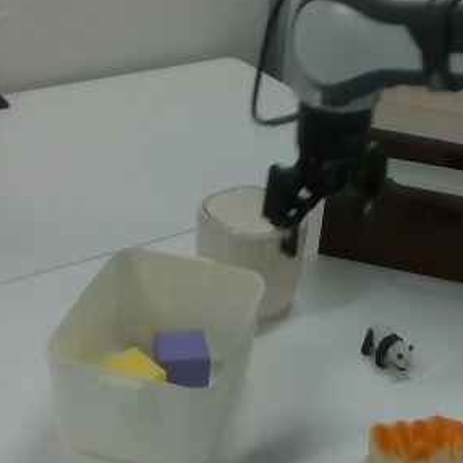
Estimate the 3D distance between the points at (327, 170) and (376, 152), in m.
0.071
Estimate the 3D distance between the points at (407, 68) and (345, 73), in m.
0.055
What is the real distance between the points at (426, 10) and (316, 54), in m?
0.101
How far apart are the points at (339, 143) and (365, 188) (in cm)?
9.2
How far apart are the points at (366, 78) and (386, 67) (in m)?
0.023
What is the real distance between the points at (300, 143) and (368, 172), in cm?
11.4
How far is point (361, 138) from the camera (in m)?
0.961
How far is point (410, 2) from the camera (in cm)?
73.7
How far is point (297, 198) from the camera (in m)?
1.002
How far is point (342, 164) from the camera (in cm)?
100.1
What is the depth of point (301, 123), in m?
0.967
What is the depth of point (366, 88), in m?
0.780
